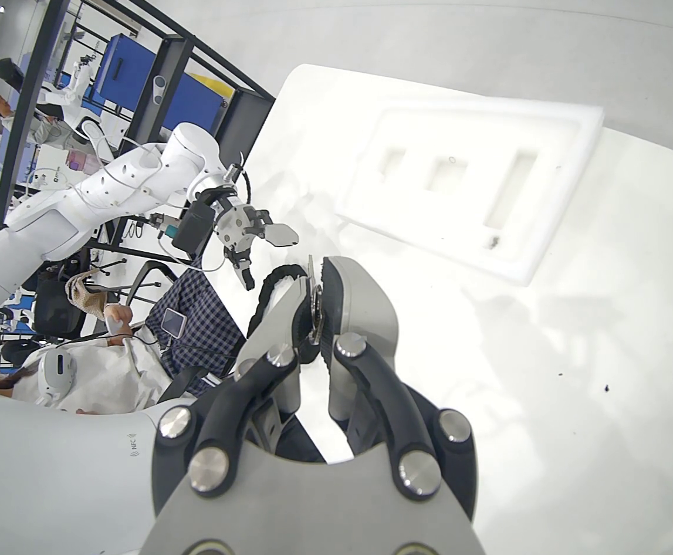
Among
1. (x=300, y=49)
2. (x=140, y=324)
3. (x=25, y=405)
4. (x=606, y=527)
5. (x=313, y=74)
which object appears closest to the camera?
(x=606, y=527)

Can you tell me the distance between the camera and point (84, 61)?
2.498 m

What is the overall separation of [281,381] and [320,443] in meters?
0.478

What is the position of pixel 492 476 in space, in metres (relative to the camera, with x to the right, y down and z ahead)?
(0.188, 0.241, 0.329)

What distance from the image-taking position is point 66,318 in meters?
2.072

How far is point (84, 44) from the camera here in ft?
8.905

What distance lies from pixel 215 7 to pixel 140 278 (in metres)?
3.179

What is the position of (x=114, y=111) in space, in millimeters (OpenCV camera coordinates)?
(-2534, -1893, 2953)

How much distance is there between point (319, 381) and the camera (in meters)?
0.501

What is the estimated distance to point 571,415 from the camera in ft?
0.973

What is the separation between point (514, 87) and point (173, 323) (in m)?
1.423

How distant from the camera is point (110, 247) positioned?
1039mm

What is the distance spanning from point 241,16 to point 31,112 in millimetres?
2320

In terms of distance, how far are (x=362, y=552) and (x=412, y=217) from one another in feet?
1.290

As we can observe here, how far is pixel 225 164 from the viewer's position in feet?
4.066

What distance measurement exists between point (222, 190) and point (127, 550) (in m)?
0.546

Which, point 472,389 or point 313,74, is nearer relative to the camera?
point 472,389

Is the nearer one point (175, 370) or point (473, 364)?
point (473, 364)

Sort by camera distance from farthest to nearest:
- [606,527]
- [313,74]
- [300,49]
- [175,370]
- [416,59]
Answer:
[300,49], [416,59], [175,370], [313,74], [606,527]

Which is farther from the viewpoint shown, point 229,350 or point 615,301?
point 229,350

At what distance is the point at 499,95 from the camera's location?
98.9cm

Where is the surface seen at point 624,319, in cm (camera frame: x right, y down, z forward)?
(30.1, 4.4, 28.2)

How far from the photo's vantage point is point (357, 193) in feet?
1.538
